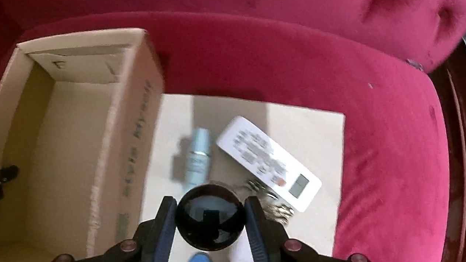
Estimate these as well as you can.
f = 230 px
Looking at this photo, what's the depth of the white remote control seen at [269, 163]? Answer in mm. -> 248 millimeters
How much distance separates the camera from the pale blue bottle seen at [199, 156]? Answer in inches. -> 9.9 inches
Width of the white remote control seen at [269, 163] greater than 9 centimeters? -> no
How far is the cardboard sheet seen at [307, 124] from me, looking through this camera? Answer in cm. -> 26.9 centimeters
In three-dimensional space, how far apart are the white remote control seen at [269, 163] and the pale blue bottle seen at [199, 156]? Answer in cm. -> 7.9 centimeters
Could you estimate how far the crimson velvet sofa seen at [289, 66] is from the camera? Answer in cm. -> 30.4 centimeters
